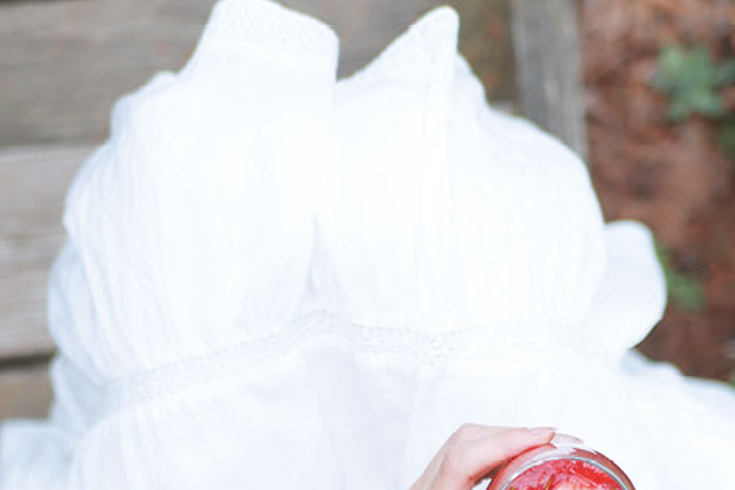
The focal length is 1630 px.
(1) Depth estimate for the white dress @ column 333, row 370, please.
A. 208.7 cm B. 97.6 cm C. 446.3 cm
Solution: B
